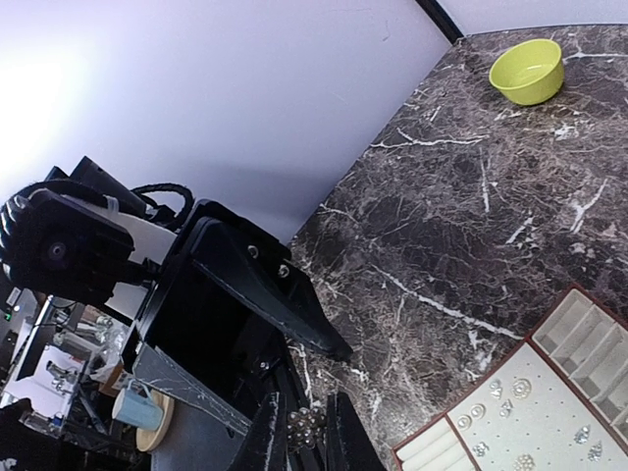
Tell me the distance from the camera to point [508, 384].
a) 0.209 metres b) 0.133 metres c) 0.085 metres
a) 0.209 metres
Tell me the distance from the camera to point [332, 118].
a) 0.341 metres b) 0.673 metres
b) 0.673 metres
Tell me the distance from the camera to point [397, 173].
a) 0.532 metres b) 0.057 metres c) 0.120 metres d) 0.253 metres
a) 0.532 metres
Tell me the distance from the camera to point [455, 109].
a) 0.148 metres b) 0.272 metres c) 0.498 metres
c) 0.498 metres
Tell me the distance from the camera to point [410, 200].
a) 1.728 metres b) 0.469 metres c) 0.724 metres d) 1.119 metres
b) 0.469 metres
Tell me the distance from the camera to point [286, 315].
a) 0.328 metres b) 0.117 metres c) 0.196 metres
b) 0.117 metres
